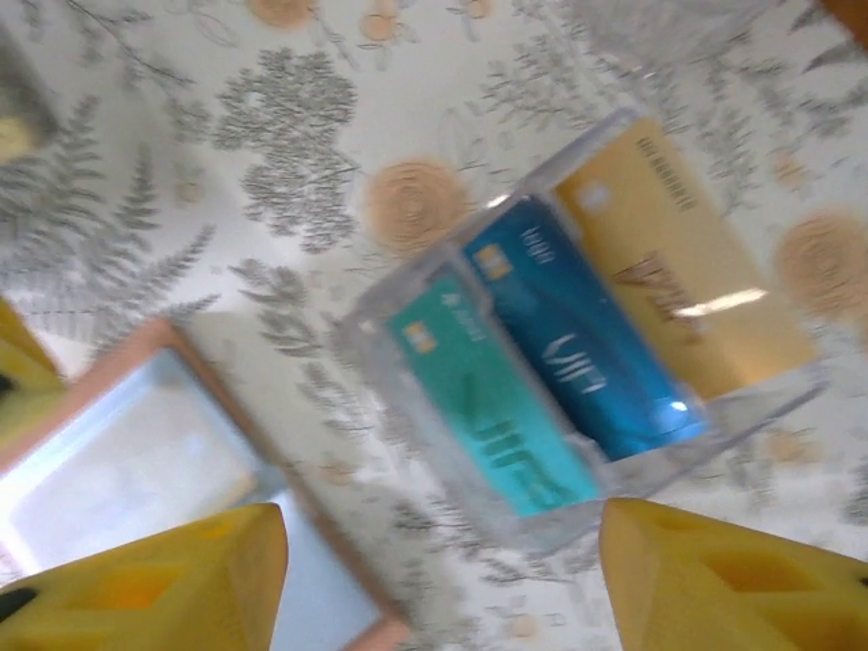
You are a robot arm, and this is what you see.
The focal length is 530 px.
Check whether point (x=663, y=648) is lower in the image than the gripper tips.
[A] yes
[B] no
A
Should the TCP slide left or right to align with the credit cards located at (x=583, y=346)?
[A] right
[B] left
A
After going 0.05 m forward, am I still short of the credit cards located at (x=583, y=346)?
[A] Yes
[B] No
A
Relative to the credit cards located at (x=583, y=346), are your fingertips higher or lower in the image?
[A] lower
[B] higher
A
